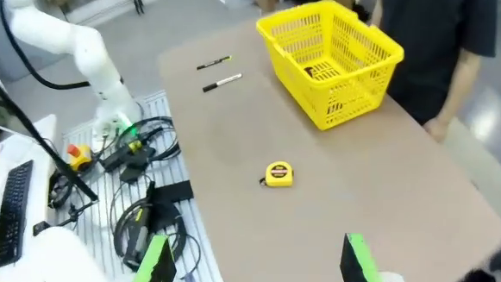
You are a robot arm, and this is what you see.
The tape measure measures six centimetres across.
